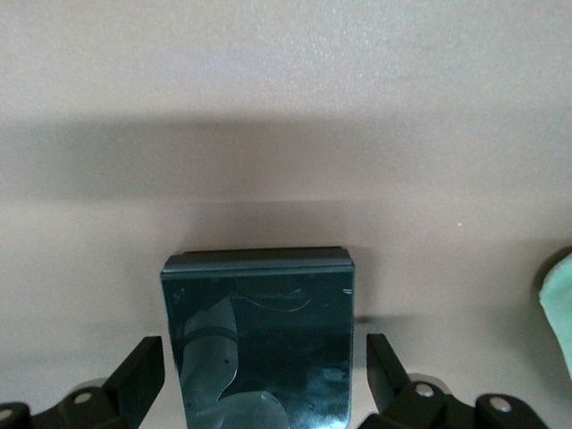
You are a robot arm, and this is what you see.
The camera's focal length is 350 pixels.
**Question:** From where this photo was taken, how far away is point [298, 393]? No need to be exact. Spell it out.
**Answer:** one hundred thirty-five millimetres

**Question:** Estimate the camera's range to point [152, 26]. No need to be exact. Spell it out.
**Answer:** one hundred twelve millimetres

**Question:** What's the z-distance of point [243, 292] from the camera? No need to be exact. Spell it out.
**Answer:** one hundred twenty-three millimetres

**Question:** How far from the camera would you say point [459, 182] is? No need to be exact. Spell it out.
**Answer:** one hundred twenty-nine millimetres

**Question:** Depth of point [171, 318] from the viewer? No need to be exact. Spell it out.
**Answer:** one hundred twenty-six millimetres

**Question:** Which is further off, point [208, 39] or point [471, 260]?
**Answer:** point [471, 260]

